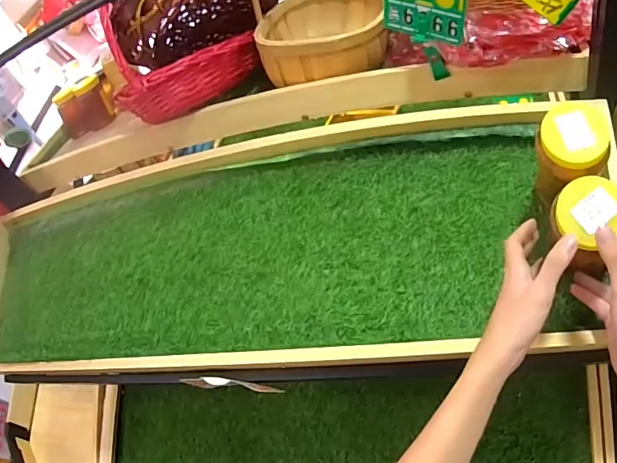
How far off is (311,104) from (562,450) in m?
0.77

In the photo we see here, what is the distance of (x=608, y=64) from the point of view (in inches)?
21.56

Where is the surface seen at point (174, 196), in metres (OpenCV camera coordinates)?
(-0.229, -0.064, 0.838)

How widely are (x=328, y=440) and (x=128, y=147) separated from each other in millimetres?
701

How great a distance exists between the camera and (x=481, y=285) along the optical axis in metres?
0.60

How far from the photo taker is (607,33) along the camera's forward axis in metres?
0.51

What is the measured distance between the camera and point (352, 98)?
2.586 ft

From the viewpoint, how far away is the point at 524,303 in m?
0.42

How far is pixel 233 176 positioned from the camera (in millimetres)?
802

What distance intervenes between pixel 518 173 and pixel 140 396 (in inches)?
39.81

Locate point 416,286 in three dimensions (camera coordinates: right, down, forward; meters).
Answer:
(0.137, 0.070, 0.631)

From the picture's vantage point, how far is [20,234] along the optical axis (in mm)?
975

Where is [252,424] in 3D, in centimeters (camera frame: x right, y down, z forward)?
(-13.7, 40.5, 104.3)

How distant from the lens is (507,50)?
64.2cm

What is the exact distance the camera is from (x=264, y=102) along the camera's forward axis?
817 millimetres
